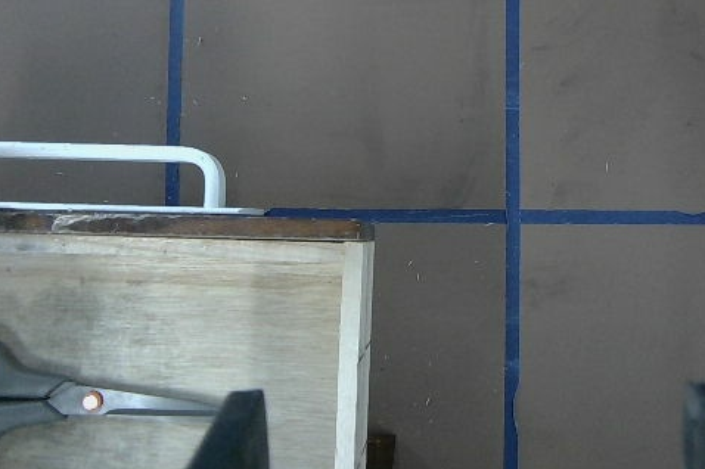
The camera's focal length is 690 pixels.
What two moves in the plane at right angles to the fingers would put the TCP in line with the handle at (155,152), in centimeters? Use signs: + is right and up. -14.5, 4.0
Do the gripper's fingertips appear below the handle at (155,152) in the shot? yes
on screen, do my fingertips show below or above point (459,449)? above
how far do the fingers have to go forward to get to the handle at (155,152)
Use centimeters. 18.4
